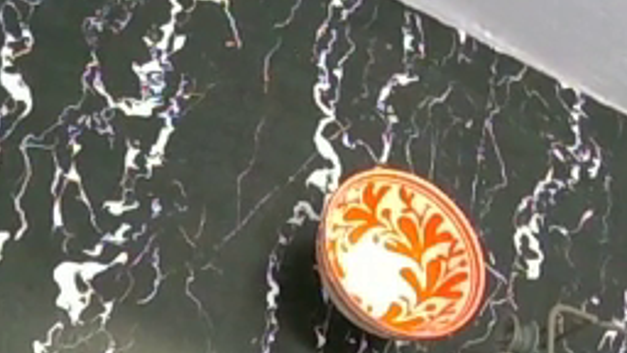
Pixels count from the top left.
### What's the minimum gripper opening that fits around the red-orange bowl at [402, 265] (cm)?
11.5 centimeters

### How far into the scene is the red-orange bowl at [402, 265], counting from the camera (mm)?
641 millimeters

